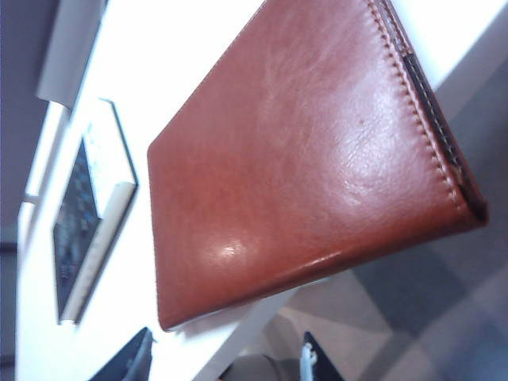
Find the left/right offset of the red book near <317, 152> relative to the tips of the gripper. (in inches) 1.3 inches to the right
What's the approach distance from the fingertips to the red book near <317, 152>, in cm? ~7.8 centimeters
